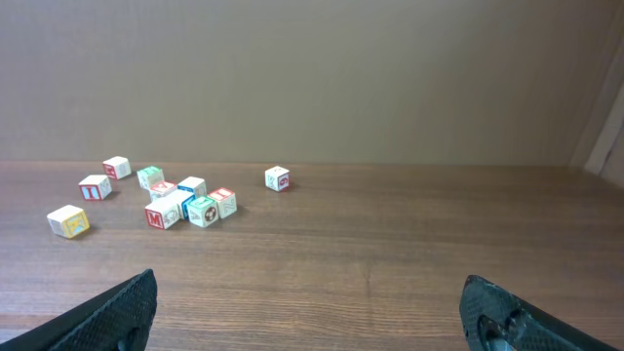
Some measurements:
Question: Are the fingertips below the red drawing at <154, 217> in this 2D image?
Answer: yes

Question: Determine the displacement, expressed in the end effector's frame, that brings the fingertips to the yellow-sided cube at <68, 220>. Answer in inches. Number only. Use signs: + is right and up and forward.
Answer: -12.4, -6.0, 10.7

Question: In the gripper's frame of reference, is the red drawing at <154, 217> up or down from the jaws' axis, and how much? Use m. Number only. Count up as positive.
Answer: -0.162

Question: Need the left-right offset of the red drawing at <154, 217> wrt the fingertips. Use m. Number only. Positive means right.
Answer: -0.214

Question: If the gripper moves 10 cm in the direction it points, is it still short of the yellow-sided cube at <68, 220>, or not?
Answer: yes

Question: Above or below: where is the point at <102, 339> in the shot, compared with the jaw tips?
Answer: below

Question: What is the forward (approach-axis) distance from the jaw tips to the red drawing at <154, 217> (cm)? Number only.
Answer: 29.4

